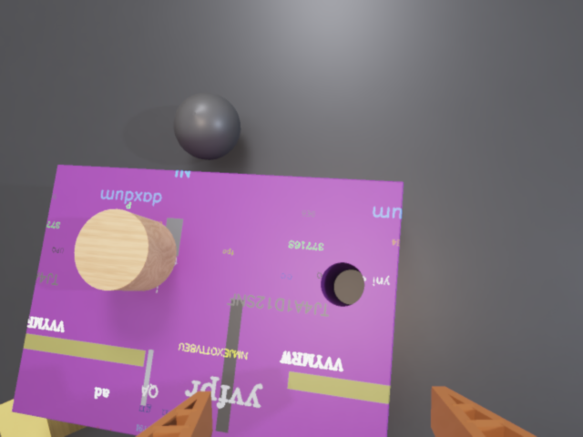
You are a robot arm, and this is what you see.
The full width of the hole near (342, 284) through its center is 21 mm.
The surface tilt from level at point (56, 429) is 90°.
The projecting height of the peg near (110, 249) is 29 mm.
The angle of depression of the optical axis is 75°.
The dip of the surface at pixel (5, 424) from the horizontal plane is 0°.
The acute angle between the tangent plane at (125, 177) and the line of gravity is 90°.
